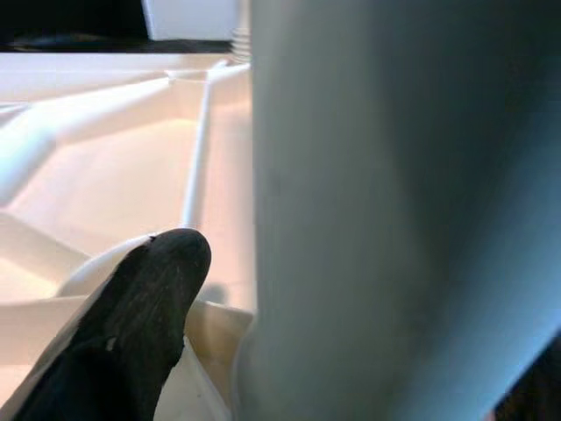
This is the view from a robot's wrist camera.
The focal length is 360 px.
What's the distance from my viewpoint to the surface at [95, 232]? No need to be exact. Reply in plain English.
6 in, roughly.
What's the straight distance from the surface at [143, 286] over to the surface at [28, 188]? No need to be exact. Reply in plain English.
Around 7 in.
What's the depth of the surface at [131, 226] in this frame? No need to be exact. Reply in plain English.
It's roughly 7 in from the lens.
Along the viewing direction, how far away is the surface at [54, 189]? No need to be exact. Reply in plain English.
8 in, roughly.
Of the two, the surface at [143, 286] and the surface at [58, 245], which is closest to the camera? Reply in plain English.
The surface at [143, 286] is closer to the camera.
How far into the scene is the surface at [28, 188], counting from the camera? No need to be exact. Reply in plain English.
Depth: 8 in.
